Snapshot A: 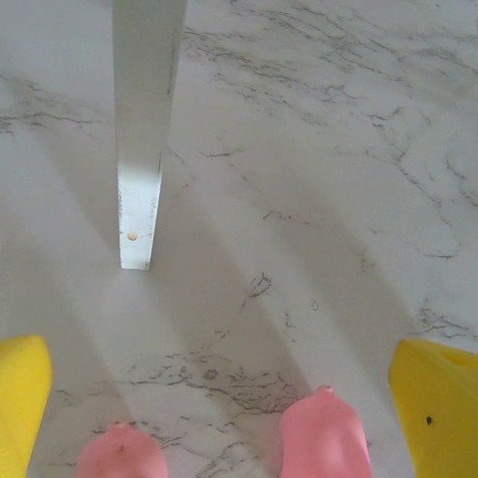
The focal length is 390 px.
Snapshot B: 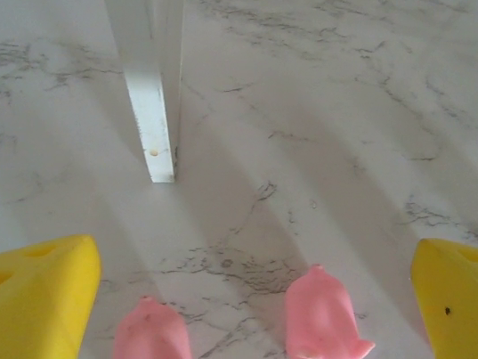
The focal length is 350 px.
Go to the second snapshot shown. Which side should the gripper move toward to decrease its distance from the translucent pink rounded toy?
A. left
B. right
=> A. left
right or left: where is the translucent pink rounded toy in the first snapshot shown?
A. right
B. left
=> A. right
